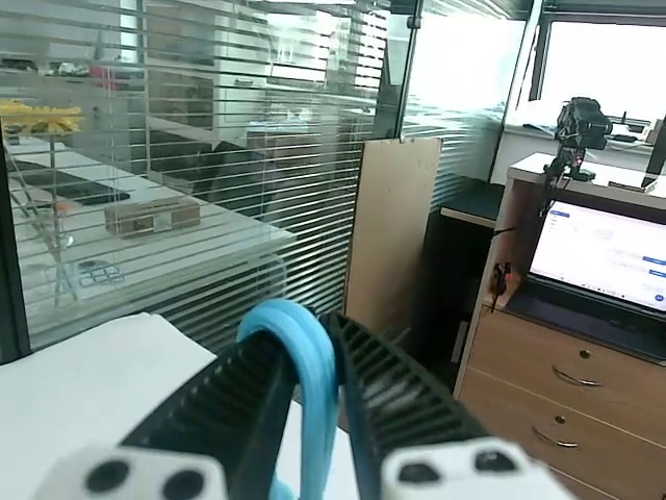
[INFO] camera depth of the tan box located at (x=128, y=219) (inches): 30
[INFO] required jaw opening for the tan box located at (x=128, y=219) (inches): 2
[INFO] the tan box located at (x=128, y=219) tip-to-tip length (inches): 7
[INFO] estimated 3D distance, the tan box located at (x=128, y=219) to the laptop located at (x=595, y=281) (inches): 52
